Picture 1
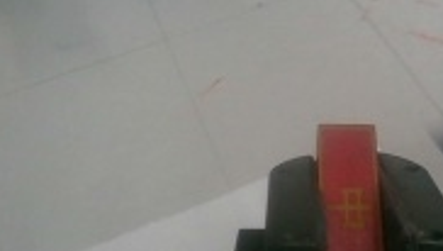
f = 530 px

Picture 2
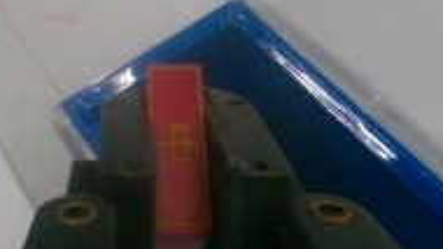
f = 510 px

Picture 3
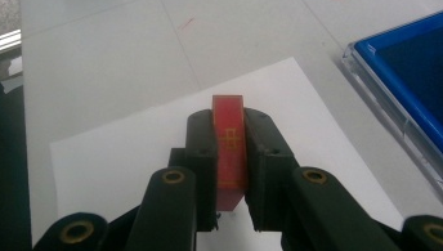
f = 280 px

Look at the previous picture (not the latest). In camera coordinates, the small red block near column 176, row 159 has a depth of 9 cm.
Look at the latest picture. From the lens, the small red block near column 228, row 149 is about 9 cm away.
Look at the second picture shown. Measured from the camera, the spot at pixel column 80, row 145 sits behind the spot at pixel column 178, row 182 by 9 cm.
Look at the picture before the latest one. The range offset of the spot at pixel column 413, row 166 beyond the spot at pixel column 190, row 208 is 8 cm.
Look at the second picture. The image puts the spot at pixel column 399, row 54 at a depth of 21 cm.
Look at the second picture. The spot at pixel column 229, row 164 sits 8 cm from the camera.
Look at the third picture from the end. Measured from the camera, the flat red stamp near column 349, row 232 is 9 cm away.
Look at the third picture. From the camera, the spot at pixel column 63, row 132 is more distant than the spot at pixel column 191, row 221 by 10 cm.
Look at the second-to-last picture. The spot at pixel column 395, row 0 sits 23 cm from the camera.
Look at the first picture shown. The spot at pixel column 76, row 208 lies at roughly 21 cm from the camera.
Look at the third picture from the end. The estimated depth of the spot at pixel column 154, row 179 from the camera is 22 cm.
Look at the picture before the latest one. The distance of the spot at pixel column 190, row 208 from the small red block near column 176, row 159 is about 1 cm.
